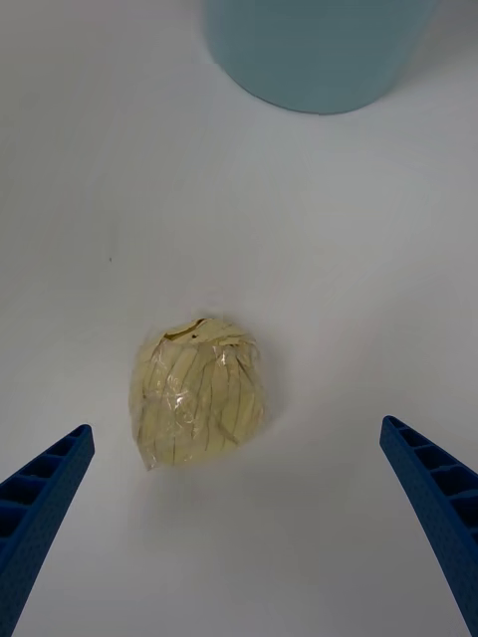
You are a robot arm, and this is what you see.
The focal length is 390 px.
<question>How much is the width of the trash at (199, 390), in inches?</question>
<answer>~2 inches</answer>
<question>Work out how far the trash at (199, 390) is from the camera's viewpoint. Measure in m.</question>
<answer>~0.15 metres</answer>
